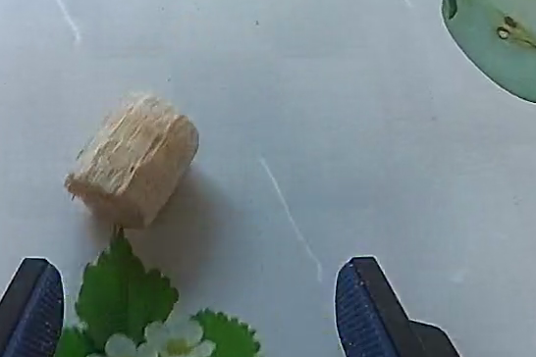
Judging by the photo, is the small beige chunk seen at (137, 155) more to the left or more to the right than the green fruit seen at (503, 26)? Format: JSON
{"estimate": "left"}
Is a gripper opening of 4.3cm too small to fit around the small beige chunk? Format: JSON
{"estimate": false}
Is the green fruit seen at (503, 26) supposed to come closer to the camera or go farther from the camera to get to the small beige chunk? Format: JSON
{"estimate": "closer"}
